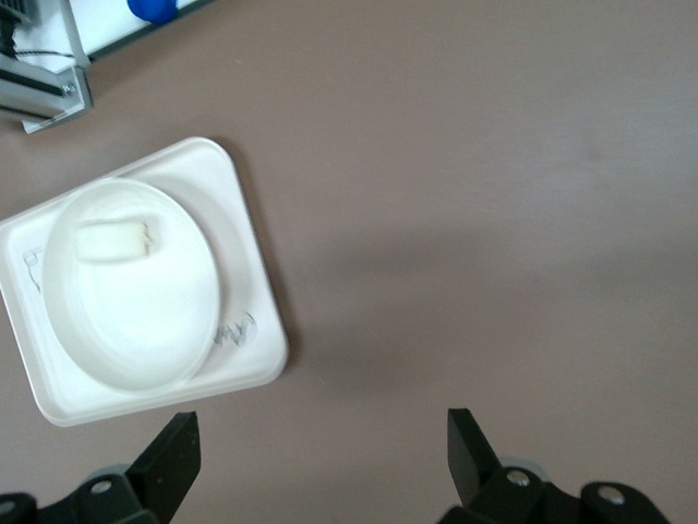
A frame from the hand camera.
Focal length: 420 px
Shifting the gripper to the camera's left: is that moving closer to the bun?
Yes
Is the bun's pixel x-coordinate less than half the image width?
Yes
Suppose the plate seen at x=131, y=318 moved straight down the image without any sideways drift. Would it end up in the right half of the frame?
No
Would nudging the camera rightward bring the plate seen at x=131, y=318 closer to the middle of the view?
No
